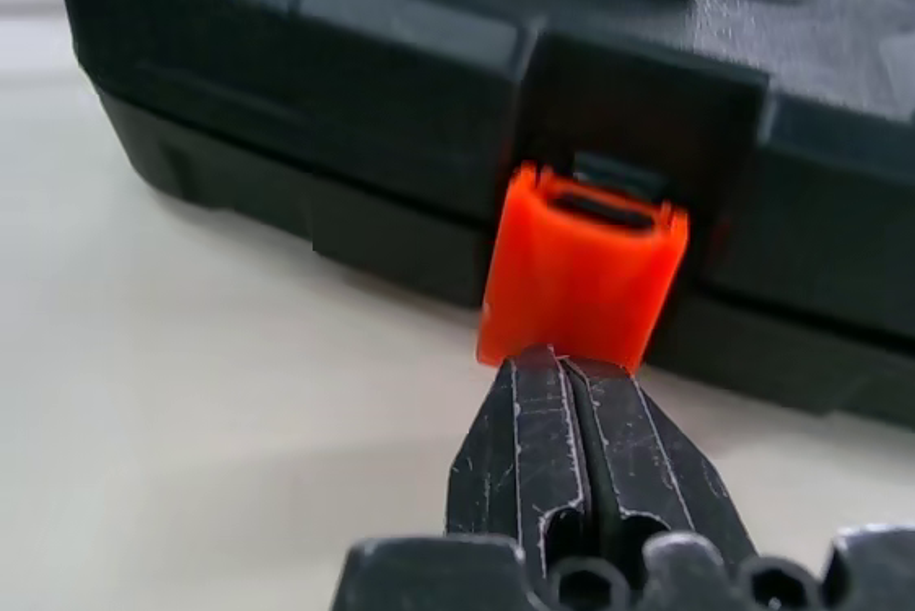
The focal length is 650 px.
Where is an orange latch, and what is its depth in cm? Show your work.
Location: (585, 279)
Edges: (492, 258), (663, 305)
Size in pixels = sqrt((663 - 492)**2 + (305 - 258)**2) = 177 px
True size ~ 2.9 cm
Distance from the camera = focal length * true size / size in pixels = 650 * 2.9 / 177 = 10.6 cm
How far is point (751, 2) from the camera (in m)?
0.12
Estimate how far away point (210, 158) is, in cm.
13.4
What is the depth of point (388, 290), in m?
0.15
